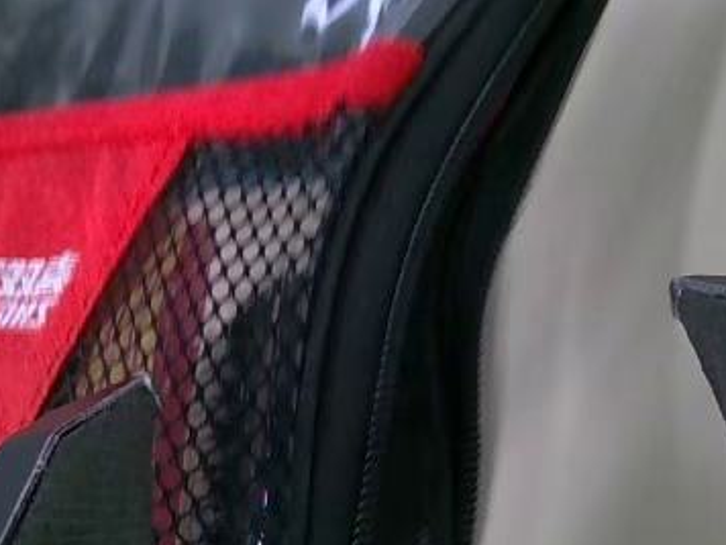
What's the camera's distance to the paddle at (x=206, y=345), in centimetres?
~12.5 centimetres
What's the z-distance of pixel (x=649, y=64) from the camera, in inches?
~5.8 inches
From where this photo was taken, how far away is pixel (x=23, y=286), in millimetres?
~147 millimetres
